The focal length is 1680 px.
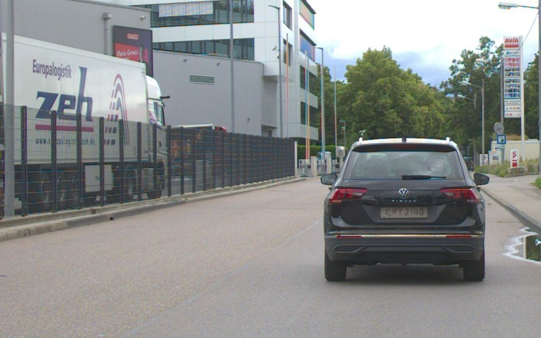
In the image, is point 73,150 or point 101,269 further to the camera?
point 73,150

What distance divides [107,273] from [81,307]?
432 cm

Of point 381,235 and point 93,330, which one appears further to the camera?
point 381,235

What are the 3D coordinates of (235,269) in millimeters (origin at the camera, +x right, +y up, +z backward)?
(-442, -1268, -21373)

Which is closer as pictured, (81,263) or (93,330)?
(93,330)

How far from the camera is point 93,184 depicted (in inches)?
1456

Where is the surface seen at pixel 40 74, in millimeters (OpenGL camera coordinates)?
(-5185, 2112, -38183)

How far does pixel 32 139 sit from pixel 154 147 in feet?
42.6

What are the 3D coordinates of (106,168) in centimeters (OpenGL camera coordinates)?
(-370, 1, -3824)

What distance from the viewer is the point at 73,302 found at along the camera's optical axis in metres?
16.5

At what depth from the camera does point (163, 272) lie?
66.8 feet

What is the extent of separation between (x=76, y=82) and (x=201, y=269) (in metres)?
20.4

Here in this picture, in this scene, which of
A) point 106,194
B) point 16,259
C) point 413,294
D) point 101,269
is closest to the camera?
point 413,294

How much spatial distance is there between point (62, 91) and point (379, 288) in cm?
2295

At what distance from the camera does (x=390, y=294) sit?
17257 mm

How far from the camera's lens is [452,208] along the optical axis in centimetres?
1764

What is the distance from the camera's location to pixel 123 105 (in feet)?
149

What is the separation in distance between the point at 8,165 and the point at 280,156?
49062 millimetres

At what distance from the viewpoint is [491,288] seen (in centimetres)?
1787

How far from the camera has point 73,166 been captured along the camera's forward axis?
34827 mm

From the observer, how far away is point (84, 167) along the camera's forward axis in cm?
3596

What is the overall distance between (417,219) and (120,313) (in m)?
3.84

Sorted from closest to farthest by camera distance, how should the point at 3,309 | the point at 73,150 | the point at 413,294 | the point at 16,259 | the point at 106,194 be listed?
the point at 3,309, the point at 413,294, the point at 16,259, the point at 73,150, the point at 106,194
